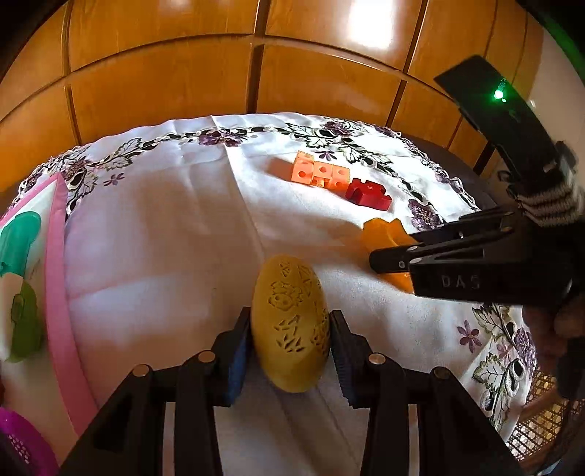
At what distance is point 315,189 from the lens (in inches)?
8.71

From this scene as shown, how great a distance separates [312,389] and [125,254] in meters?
0.152

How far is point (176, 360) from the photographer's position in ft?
0.323

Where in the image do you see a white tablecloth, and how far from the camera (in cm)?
(165, 235), 14.9 cm

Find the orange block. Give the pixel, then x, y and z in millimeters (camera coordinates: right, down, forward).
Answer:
(384, 230), at (73, -20, 164)

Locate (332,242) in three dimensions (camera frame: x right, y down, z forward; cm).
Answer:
(3.3, -1.1, 17.6)

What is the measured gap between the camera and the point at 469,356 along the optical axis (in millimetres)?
122

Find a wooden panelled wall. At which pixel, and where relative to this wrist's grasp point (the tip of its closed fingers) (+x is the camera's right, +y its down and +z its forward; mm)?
[175,92], offset (-215, -342, 165)

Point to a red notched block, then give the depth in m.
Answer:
[369, 193], 0.212 m

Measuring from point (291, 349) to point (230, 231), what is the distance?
0.343ft

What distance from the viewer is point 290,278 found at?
0.105m

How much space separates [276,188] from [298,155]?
51 mm

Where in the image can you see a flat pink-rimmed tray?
(59, 293)

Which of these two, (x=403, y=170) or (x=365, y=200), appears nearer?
(x=365, y=200)

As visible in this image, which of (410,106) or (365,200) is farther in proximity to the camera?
(410,106)

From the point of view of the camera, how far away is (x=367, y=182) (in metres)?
0.227

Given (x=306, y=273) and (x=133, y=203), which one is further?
(x=133, y=203)

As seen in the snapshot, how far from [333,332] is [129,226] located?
17.1cm

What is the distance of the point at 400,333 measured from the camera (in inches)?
5.21

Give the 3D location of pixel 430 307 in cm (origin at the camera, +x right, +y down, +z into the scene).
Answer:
(10.9, 4.0, 14.9)

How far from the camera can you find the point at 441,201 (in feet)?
0.878

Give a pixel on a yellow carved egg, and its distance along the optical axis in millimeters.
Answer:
[289,322], 92 millimeters

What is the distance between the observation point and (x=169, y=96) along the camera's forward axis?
0.297 m
